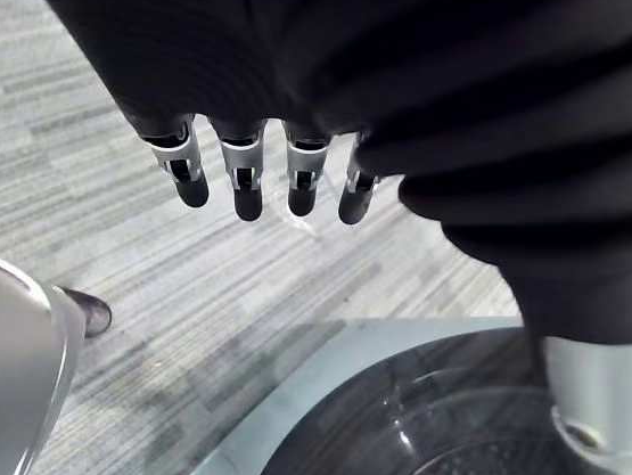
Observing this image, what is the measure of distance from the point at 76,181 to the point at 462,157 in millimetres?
610

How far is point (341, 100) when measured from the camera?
73 millimetres

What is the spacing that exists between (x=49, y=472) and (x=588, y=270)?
2.196ft

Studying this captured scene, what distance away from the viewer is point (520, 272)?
0.073 meters

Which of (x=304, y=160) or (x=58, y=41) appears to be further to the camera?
(x=58, y=41)

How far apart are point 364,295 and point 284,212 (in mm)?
259

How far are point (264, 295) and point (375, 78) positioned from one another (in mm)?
611

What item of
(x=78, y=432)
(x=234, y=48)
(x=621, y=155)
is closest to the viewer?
(x=621, y=155)

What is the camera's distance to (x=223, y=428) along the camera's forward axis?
58.5cm

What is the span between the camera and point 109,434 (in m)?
0.507

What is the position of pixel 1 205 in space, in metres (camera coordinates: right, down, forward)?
(-0.441, -0.044, 0.485)

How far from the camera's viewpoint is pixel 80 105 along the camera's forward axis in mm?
542

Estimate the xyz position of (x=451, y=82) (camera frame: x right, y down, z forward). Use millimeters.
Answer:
(22, -25, 57)

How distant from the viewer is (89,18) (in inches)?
2.67

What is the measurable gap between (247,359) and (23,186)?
1.426ft

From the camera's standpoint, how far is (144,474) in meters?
0.521

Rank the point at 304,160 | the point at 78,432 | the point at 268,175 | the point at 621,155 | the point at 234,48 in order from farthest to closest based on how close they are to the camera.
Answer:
1. the point at 268,175
2. the point at 78,432
3. the point at 304,160
4. the point at 234,48
5. the point at 621,155

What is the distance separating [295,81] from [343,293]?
677 mm

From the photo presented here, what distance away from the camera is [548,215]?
0.202ft

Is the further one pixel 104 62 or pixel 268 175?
pixel 268 175

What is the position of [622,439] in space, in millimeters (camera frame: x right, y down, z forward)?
(103, 68, 113)

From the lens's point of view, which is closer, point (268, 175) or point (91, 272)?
point (91, 272)

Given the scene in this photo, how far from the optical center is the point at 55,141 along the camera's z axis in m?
0.522
